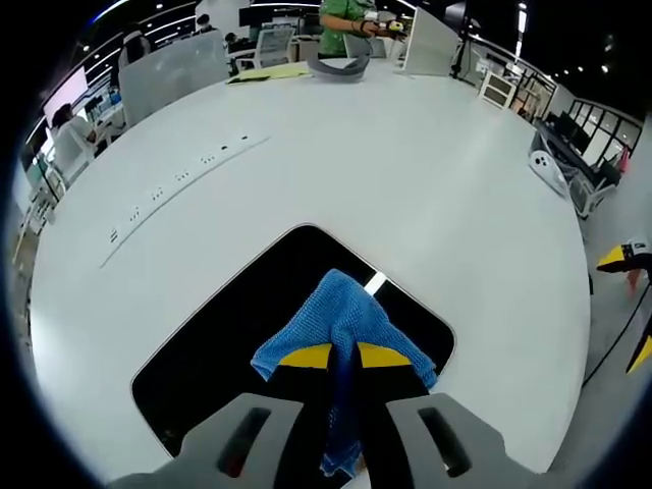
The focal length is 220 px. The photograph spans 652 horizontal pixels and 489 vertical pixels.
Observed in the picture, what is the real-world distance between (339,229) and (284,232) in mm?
48

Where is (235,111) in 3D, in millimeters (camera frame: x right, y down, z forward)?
(-204, -277, 330)

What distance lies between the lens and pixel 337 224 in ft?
0.62

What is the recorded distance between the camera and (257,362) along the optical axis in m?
0.11

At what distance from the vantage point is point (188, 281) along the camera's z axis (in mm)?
149

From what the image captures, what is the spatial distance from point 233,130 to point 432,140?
0.33m

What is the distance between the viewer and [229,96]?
15.63 inches

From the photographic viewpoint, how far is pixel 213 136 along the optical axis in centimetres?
27.4

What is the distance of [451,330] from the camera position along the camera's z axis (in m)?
0.14

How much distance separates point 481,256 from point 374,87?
1.735ft

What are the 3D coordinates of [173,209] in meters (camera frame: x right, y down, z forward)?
(-0.186, -0.046, 0.189)

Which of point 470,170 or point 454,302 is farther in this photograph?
point 470,170

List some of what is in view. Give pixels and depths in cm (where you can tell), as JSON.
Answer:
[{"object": "mirror", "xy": [234, 336]}, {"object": "blue cloth", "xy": [344, 324], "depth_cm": 11.6}, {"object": "white table", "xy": [408, 173], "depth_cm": 24.1}]

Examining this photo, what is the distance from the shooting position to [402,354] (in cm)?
11.0

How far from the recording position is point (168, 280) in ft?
0.48

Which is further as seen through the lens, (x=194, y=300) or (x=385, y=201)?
(x=385, y=201)

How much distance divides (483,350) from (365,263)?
128 mm

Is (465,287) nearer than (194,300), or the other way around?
(194,300)
